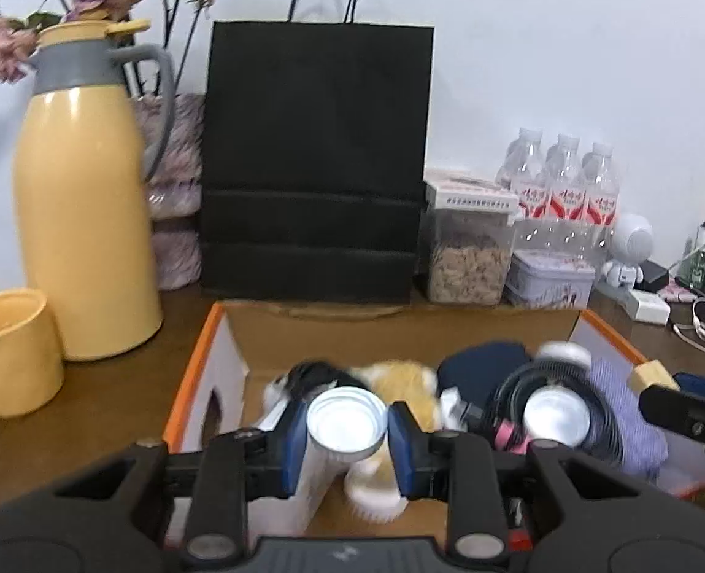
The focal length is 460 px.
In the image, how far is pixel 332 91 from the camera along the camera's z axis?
46.8cm

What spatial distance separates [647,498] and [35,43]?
1.788 feet

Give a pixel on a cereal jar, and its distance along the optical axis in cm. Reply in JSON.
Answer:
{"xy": [469, 255], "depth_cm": 53.0}

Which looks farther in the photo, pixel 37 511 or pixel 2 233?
pixel 2 233

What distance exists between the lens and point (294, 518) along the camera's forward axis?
19.8 centimetres

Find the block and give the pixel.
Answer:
(653, 375)

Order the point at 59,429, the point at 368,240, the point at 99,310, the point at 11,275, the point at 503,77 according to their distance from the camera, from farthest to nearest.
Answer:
the point at 11,275 → the point at 503,77 → the point at 368,240 → the point at 99,310 → the point at 59,429

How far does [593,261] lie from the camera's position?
2.065ft

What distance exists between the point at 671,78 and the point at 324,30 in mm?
568

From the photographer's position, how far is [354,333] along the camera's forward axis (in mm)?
370

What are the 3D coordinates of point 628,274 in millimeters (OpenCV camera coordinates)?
(434, -22, 624)

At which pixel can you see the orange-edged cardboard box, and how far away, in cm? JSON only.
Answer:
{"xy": [190, 372], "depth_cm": 25.6}

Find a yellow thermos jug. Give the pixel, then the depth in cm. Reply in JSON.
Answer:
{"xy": [86, 218], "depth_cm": 34.1}

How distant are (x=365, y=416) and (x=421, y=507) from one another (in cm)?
14.9

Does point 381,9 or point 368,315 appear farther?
point 381,9

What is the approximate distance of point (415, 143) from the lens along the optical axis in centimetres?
48.1

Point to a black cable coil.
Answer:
[524, 384]

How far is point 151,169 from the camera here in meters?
0.37

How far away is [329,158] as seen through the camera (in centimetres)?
49.3

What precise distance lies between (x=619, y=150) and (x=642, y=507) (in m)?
0.70

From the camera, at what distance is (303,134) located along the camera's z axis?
0.48m

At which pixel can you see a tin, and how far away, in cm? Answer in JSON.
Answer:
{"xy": [549, 280], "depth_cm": 52.9}

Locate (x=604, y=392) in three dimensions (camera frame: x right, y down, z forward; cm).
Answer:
(17.3, 7.1, 27.2)
